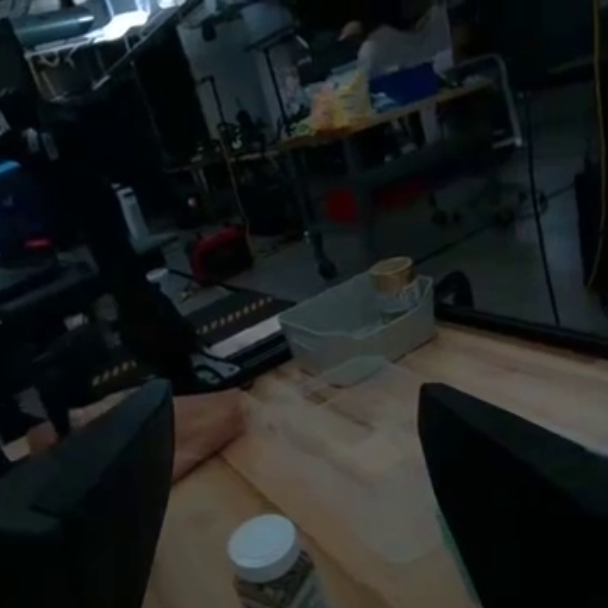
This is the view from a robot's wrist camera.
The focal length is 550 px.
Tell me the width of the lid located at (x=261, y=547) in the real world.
4.3 centimeters
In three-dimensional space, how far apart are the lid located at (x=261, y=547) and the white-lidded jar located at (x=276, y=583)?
2.2 centimeters
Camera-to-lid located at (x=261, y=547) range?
34.6 centimeters
